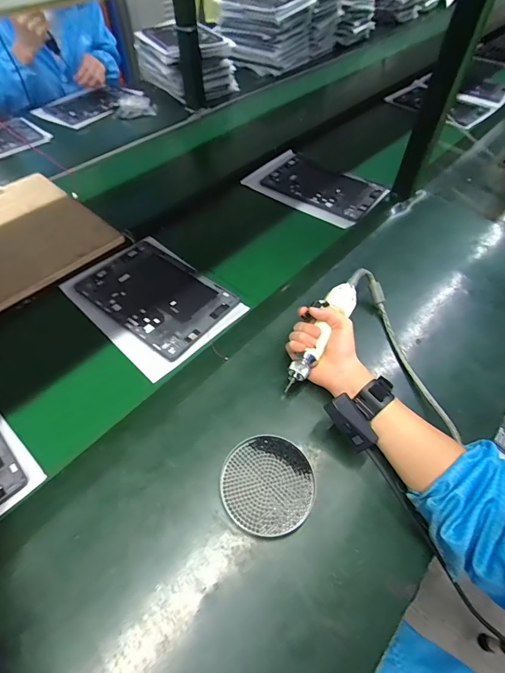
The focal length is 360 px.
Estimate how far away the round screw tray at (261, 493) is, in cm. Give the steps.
Edge pixels: (267, 435), (267, 538)
True size ≈ 12.9 cm
Apparent size = 538 - 435 = 103 px
Distance = focal length × true size / apparent size = 360 × 12.9 / 103 = 45.1 cm
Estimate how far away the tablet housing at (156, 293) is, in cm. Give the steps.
Edge pixels: (74, 285), (238, 302)
True size ≈ 29.1 cm
Apparent size = √((238 - 74)² + (302 - 285)²) = 165 px
Distance = focal length × true size / apparent size = 360 × 29.1 / 165 = 63.5 cm
